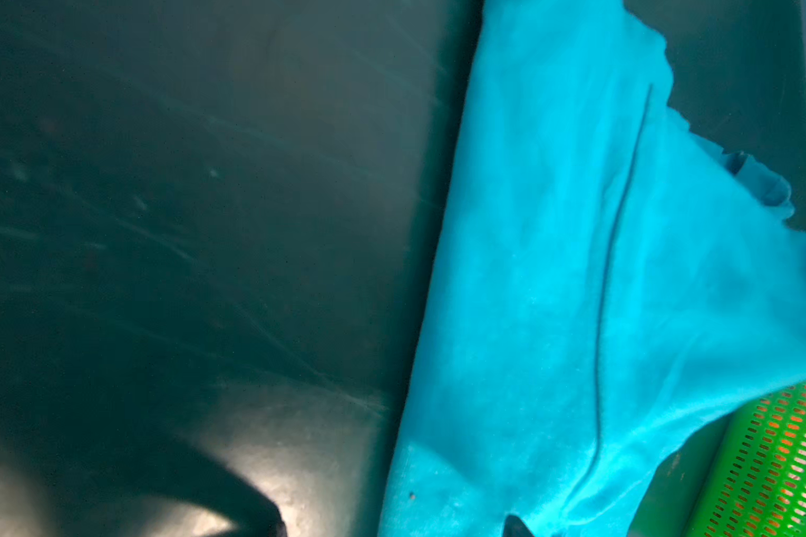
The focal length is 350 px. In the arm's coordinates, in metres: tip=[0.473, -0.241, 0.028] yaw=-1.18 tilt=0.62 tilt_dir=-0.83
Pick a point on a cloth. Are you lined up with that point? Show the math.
Cloth: at (629, 302)
Where the gripper would land if lowered straight down: (364, 475)
Offset right in the picture ≈ 0.090 m
Offset up in the picture ≈ 0.043 m
Picture right, in the arm's axes = (cos(yaw), sin(yaw)) = (cos(-1.18), sin(-1.18)) = (0.381, -0.925)
Picture up, in the arm's axes = (-sin(yaw), cos(yaw)) = (0.925, 0.381)
Move = offset right × picture right + offset up × picture up = 0.090 × (0.381, -0.925) + 0.043 × (0.925, 0.381) = (0.074, -0.067) m
New position = tip + move = (0.473, -0.241) + (0.074, -0.067) = (0.547, -0.308) m
Distance to move = √(0.074² + (-0.067)²) = 0.100 m
Lined up (within 0.02 m)? 0.100 ≥ 0.02, so no
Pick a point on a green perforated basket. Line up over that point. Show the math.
Green perforated basket: at (779, 519)
Where the gripper would land if lowered straight down: (364, 475)
Offset right in the picture ≈ 0.380 m
Offset up in the picture ≈ -0.176 m
Picture right, in the arm's axes = (cos(yaw), sin(yaw)) = (cos(-1.18), sin(-1.18)) = (0.381, -0.925)
Picture up, in the arm's axes = (-sin(yaw), cos(yaw)) = (0.925, 0.381)
Move = offset right × picture right + offset up × picture up = 0.380 × (0.381, -0.925) + (-0.176) × (0.925, 0.381) = (-0.018, -0.419) m
New position = tip + move = (0.473, -0.241) + (-0.018, -0.419) = (0.455, -0.660) m
Distance to move = √((-0.018)² + (-0.419)²) = 0.419 m
Lined up before moving (within 0.02 m)? 0.419 ≥ 0.02, so no
